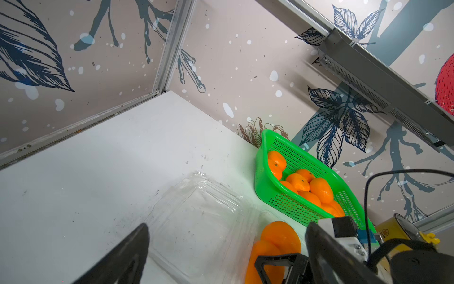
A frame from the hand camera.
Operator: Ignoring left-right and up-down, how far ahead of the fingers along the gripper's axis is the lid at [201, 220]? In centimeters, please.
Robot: 15.0 cm from the fingertips.
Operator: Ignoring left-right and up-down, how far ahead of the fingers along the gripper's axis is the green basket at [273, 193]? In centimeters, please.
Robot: 23.8 cm from the fingertips.
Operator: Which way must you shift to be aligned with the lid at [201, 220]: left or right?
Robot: Looks like left.
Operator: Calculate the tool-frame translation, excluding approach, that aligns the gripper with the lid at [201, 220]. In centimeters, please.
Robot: The sideways and vertical offset from the gripper's axis to the lid at [201, 220] is 4.9 cm to the left and 18.7 cm down.
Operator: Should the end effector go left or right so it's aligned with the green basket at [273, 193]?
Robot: Right, judging by the image.
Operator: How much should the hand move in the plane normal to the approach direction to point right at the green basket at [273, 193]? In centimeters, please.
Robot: Go 12.0 cm to the right and 20.9 cm down.
